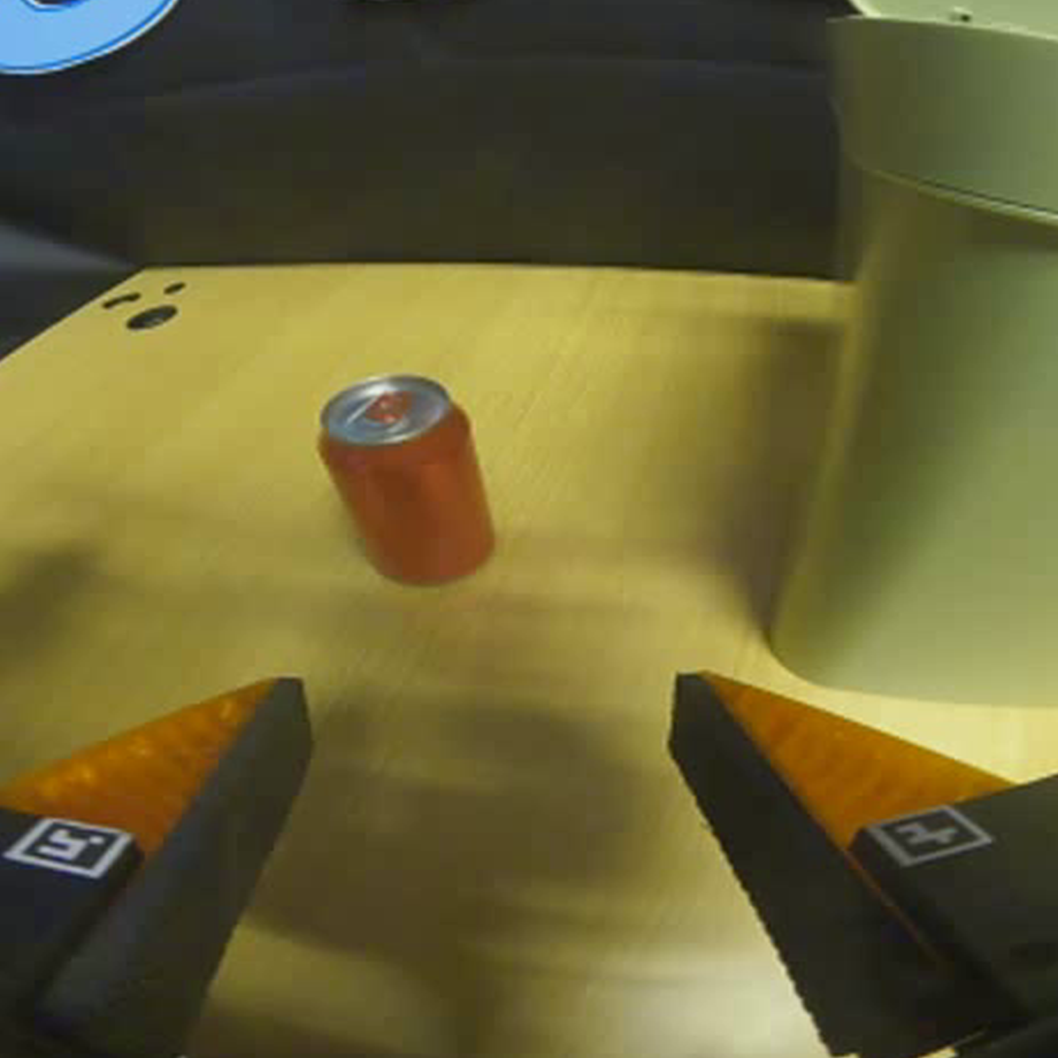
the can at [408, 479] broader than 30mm Yes.
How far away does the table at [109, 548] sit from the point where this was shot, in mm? Around 367mm.
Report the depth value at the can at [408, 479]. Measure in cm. Around 27.5cm.
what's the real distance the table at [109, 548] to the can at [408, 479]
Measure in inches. Around 8.5in.
